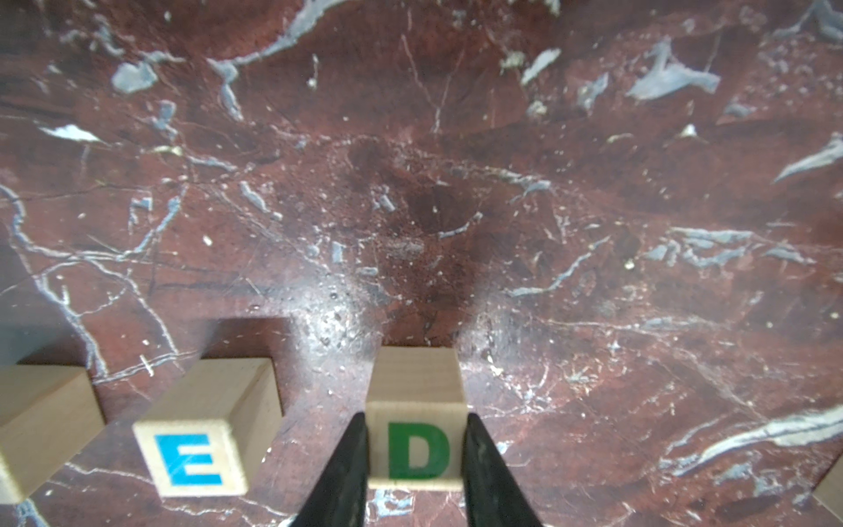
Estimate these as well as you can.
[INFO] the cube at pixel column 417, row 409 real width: 2.9cm
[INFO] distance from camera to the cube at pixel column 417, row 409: 8.4cm
